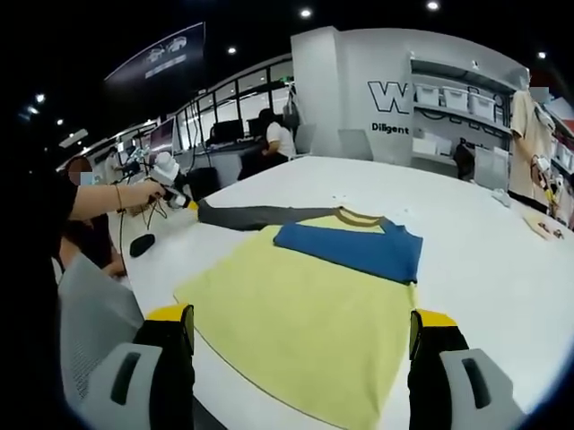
hey which is further back, the point at x=373, y=133 or the garment at x=305, y=313
Options: the point at x=373, y=133 | the garment at x=305, y=313
Answer: the point at x=373, y=133
How far is the point at x=232, y=176 away from the garment at x=305, y=313?
Options: 0.355 m | 1.224 m | 2.273 m | 0.660 m
Answer: 2.273 m
Is distance camera to the point at x=164, y=144 smaller than 1.2 m?
Options: Yes | No
Answer: Yes
From where the camera sits, does the point at x=232, y=176 lie nearer than the point at x=169, y=120?
Options: No | Yes
Answer: No
